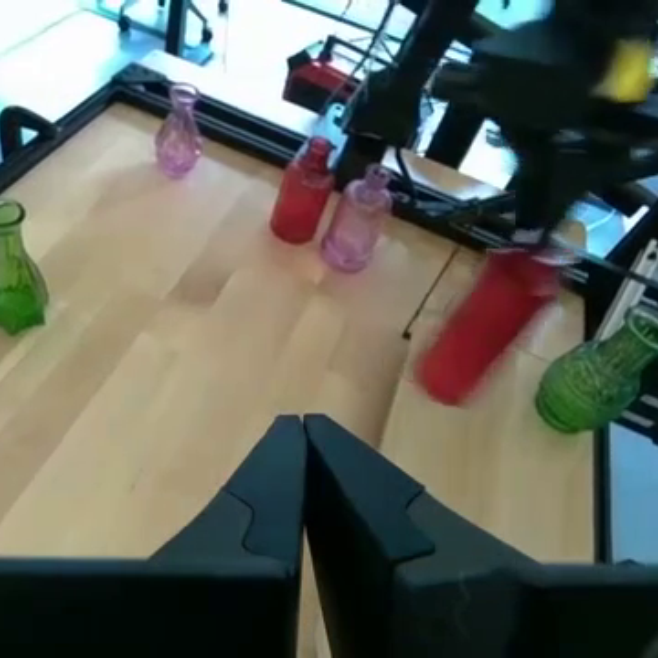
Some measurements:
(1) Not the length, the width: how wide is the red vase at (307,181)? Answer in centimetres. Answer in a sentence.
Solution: The span of the red vase at (307,181) from edge to edge is 6 cm.
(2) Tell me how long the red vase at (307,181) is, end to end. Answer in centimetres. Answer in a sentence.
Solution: The span of the red vase at (307,181) along its longest direction is 13 cm.
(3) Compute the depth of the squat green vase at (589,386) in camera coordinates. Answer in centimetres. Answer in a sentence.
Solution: In camera coordinates, the squat green vase at (589,386) has a depth of 54 cm.
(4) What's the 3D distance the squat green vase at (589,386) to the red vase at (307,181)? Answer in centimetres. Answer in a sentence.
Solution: The Euclidean distance from the squat green vase at (589,386) to the red vase at (307,181) measures 36 cm.
